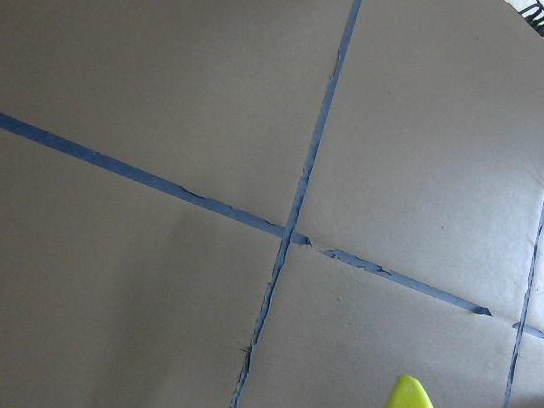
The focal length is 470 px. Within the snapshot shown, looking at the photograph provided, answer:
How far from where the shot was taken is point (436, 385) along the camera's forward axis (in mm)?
537

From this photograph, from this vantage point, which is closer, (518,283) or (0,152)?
(0,152)

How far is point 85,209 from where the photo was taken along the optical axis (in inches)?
13.45

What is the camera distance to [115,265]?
13.87 inches

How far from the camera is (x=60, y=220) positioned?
0.33 metres

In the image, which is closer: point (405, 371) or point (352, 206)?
point (352, 206)

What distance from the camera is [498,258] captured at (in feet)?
1.97

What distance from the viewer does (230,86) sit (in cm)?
40.4

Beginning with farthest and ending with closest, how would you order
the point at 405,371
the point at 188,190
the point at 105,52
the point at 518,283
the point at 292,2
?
1. the point at 518,283
2. the point at 405,371
3. the point at 292,2
4. the point at 188,190
5. the point at 105,52

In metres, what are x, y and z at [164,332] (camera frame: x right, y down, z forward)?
(-0.086, 0.103, 0.372)

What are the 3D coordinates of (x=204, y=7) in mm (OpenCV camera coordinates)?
(-57, -167, 393)

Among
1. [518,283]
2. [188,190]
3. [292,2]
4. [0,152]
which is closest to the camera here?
[0,152]

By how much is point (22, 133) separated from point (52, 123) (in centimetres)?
2.1

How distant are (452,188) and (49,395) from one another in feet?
1.52

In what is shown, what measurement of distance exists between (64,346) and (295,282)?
0.665 feet

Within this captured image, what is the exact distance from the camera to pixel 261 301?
41.8cm

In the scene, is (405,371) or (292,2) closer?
(292,2)

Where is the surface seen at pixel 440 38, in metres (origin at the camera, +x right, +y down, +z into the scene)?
(0.198, -0.195, 0.548)

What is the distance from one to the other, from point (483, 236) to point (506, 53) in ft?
0.81

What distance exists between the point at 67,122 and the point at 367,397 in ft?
1.27

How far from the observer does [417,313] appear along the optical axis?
522 millimetres

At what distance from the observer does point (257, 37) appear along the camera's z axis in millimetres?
419

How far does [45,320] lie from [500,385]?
0.55 metres
